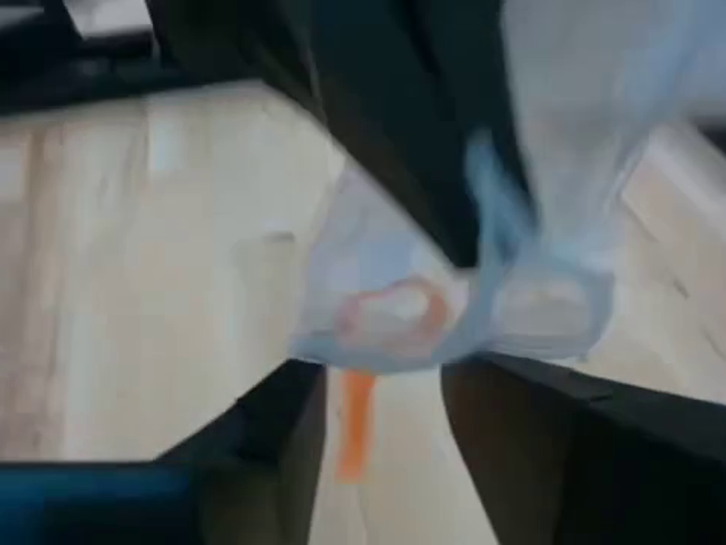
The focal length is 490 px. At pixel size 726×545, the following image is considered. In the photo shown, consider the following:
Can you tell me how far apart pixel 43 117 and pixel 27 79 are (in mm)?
321

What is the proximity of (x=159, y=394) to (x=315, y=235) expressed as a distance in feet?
0.43

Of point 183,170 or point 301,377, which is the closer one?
point 301,377

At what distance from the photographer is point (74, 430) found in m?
0.23

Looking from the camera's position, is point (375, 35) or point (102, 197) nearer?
point (375, 35)

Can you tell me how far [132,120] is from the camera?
37.2 cm

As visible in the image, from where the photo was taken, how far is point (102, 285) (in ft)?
0.92

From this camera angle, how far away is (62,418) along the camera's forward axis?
234mm

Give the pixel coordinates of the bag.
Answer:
(390, 312)

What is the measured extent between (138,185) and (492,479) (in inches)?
12.64

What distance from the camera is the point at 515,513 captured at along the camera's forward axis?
0.07 metres

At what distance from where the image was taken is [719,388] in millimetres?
258

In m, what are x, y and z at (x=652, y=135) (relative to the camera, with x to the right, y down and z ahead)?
(0.216, -0.102, 0.376)

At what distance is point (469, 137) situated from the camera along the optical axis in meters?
0.06

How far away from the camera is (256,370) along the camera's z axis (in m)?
0.25

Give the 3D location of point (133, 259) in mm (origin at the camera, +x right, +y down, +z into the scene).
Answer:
(-141, -8, 293)

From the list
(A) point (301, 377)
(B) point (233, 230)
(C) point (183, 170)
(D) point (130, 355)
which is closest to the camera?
(A) point (301, 377)

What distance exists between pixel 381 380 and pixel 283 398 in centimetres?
18.3
